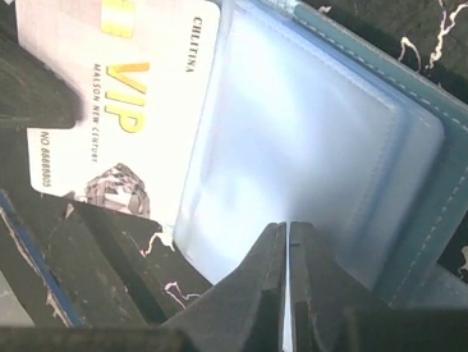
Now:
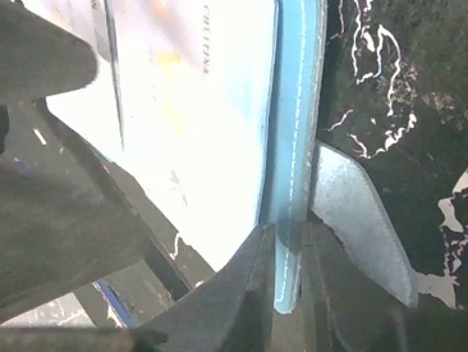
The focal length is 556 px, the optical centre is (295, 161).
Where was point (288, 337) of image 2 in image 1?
hidden
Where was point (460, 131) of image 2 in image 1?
out of view
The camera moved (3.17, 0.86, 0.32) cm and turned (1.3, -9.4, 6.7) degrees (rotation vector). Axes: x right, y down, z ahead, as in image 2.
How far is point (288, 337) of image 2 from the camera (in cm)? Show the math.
Same point in image 1: hidden, so can't triangulate
Estimated depth ≈ 18.4 cm
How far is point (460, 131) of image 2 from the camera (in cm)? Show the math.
Same point in image 1: out of view, so can't triangulate
Estimated depth ≈ 10.8 cm
